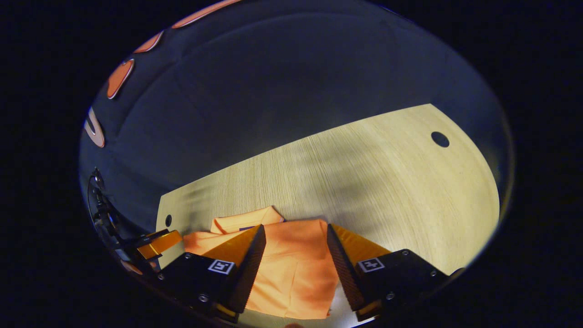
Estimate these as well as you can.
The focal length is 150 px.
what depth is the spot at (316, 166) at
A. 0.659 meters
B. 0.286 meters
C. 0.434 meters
B

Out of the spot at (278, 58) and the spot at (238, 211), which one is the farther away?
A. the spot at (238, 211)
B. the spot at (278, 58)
A

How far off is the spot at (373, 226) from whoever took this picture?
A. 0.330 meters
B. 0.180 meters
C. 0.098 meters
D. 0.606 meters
B

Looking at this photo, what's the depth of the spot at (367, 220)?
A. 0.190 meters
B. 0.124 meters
A

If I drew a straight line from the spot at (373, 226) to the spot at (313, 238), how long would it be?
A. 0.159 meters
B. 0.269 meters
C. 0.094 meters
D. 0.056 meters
C

